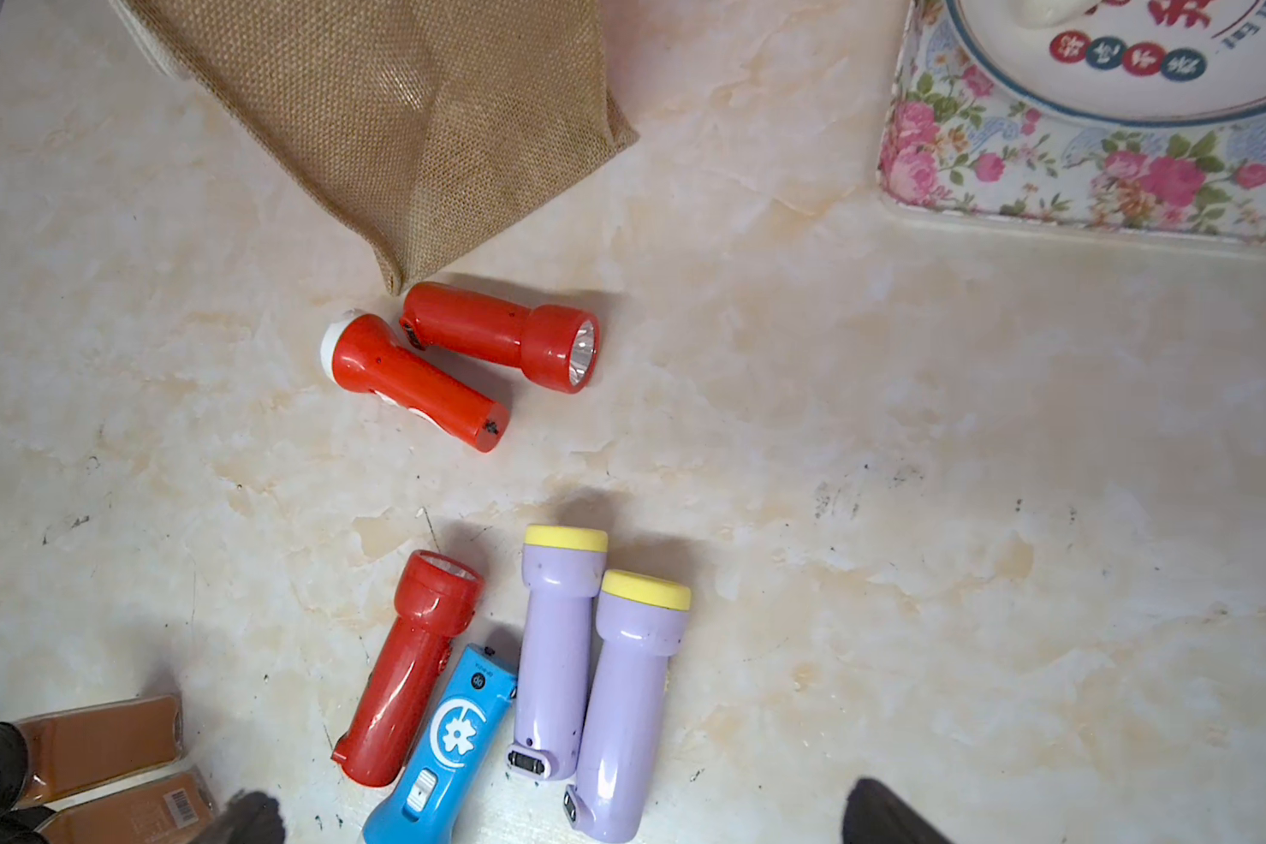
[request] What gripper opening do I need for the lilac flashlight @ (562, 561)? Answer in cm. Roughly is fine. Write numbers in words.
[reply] Four centimetres
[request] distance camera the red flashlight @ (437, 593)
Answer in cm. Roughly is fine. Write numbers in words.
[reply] Thirty-one centimetres
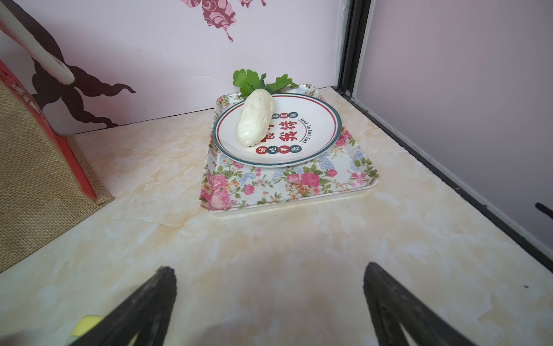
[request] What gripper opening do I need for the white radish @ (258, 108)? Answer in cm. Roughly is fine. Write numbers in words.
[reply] Five centimetres
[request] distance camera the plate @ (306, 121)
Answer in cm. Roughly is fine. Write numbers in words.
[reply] Thirty-five centimetres
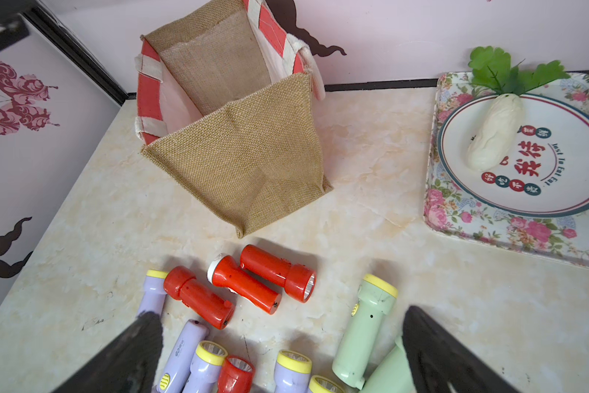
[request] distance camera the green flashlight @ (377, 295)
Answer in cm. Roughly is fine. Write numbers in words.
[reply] Thirty-two centimetres
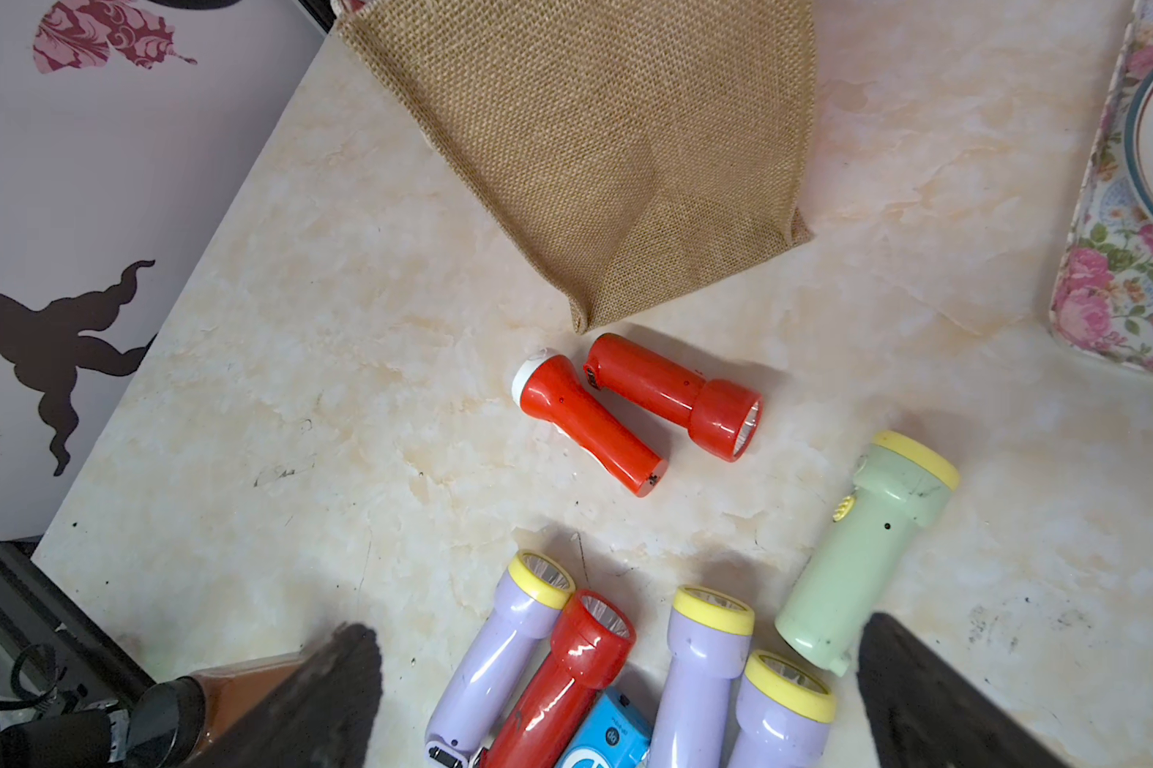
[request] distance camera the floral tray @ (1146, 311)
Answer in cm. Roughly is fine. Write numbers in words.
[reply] Twenty-eight centimetres
